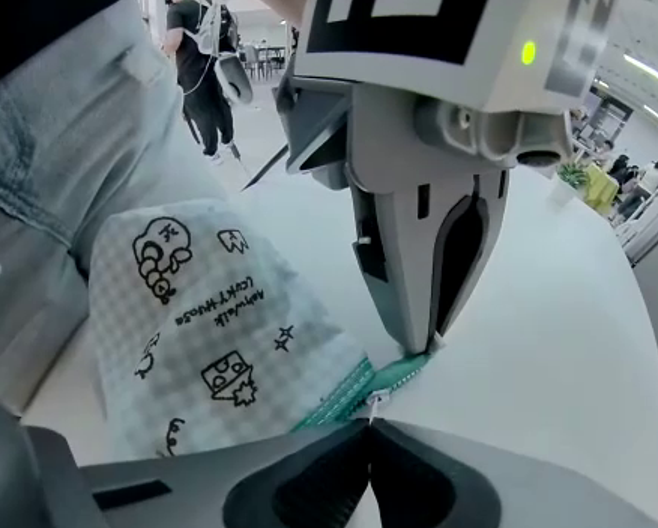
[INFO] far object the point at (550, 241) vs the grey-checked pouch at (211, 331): point at (550, 241)
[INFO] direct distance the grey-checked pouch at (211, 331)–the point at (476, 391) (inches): 6.5
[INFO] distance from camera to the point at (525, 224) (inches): 10.3
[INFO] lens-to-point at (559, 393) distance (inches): 4.1
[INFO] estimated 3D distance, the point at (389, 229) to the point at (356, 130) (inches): 1.7
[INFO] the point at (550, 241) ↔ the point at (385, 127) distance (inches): 13.5
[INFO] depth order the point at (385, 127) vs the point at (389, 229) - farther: point at (389, 229)
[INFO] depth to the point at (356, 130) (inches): 2.8
